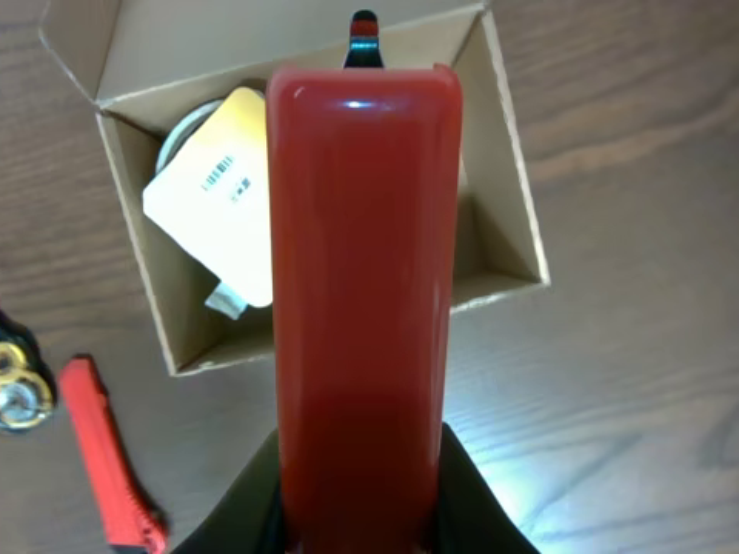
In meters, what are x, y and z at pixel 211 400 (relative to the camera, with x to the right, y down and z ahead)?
(-0.111, 0.087, 0.345)

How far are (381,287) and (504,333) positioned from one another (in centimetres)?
30.8

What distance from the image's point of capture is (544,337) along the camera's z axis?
1.139 feet

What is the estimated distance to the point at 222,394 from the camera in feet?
1.133

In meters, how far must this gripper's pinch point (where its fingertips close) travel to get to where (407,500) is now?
0.034

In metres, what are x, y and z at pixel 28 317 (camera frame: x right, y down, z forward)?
(-0.239, 0.029, 0.338)

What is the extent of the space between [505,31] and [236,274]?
0.239 meters

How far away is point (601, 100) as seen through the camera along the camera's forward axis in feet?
1.097

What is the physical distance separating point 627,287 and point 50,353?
0.402 meters

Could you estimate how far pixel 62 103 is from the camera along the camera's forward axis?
329 mm

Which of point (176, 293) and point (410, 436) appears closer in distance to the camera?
point (410, 436)

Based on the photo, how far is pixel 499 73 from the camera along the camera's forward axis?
0.231 meters

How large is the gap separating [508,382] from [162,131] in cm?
27.1

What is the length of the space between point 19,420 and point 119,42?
0.261m

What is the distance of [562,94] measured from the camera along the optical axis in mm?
334

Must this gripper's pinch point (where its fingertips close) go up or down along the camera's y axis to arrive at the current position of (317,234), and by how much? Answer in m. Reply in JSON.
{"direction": "up", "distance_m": 0.038}

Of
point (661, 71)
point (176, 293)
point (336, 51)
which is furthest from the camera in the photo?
point (661, 71)

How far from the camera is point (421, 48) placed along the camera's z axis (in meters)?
0.258

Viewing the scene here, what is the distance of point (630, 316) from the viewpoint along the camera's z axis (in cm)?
34.7

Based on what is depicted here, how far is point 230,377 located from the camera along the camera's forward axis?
344mm

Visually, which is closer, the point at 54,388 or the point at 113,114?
the point at 113,114

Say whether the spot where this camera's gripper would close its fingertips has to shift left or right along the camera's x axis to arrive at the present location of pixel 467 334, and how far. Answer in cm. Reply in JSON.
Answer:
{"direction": "right", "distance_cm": 7.1}

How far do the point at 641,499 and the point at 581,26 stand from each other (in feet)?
1.071

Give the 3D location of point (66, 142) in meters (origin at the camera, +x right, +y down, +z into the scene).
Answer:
(-0.207, -0.092, 0.331)

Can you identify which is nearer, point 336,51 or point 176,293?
point 336,51

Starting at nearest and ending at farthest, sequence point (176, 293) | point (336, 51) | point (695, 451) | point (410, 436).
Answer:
point (410, 436) < point (336, 51) < point (176, 293) < point (695, 451)

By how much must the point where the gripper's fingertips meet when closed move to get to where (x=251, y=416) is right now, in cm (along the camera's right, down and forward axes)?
(-7.8, 6.4, 25.2)
